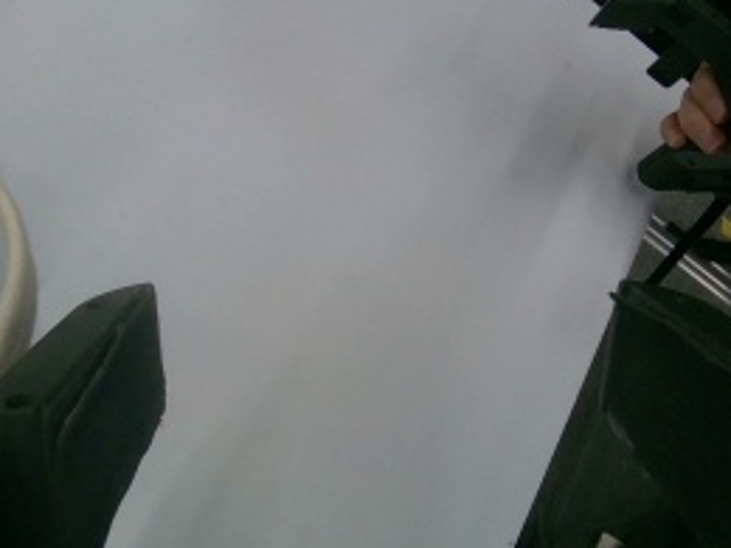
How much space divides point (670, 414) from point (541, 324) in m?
0.298

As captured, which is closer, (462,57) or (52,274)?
(52,274)

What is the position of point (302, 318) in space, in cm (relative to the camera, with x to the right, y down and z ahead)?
(-3.3, 2.3, 31.6)

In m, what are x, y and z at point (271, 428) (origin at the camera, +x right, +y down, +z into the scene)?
(-0.046, 0.075, 0.291)

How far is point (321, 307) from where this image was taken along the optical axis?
323 mm

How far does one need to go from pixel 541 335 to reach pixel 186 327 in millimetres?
208

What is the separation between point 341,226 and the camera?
13.58 inches

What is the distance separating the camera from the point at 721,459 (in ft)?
0.247

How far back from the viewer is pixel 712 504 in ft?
0.250

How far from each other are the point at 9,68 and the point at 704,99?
0.376 meters

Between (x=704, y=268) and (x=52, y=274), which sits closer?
(x=52, y=274)

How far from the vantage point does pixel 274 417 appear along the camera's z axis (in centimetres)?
29.3

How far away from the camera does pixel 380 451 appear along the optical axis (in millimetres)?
309

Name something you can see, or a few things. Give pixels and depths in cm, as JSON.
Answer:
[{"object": "white table", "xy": [319, 226], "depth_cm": 33.9}]

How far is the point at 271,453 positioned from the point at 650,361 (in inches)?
9.02

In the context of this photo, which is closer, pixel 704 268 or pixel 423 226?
pixel 423 226

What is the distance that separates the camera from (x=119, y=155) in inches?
12.13

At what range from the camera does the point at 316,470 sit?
29.3 centimetres
